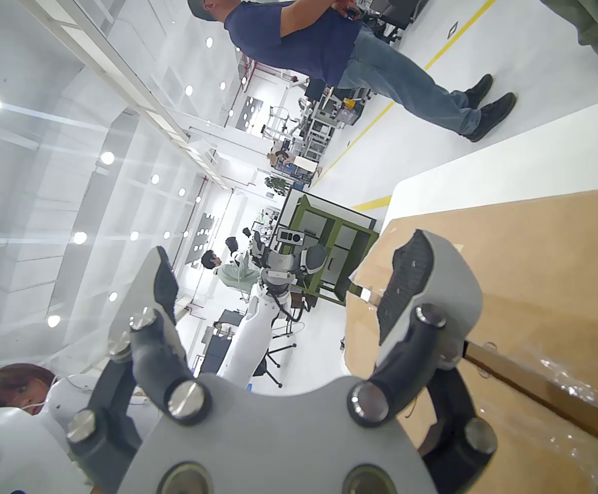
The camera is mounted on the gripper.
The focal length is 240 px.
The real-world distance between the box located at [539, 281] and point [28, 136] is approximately 401 centimeters.
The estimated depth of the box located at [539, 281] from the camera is 15 centimeters.
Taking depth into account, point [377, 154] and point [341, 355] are 223 centimeters apart.
